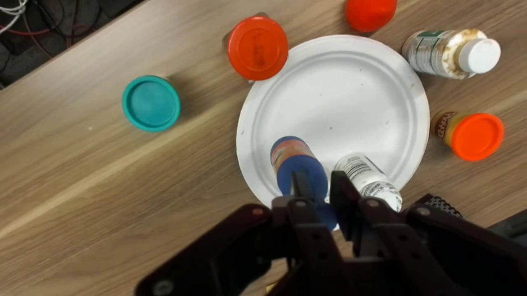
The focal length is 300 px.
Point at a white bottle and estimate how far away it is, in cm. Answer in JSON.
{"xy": [453, 54], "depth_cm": 25.4}
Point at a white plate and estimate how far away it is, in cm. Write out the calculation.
Location: (343, 100)
Edge pixels: (237, 129), (428, 103)
Size in pixels = √((428 − 237)² + (129 − 103)²) = 193 px
Real size ≈ 21.1 cm
Depth = focal length × real size ÷ size in pixels = 300 × 21.1 ÷ 193 = 32.8 cm
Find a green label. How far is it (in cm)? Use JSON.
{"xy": [429, 33], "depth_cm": 29.3}
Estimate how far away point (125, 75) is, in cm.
31.4
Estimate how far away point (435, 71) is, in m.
0.28
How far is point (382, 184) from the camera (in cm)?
29.4
